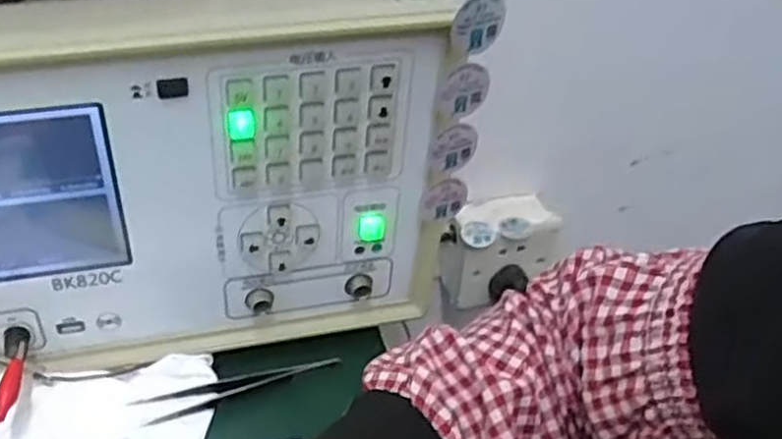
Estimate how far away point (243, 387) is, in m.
0.411
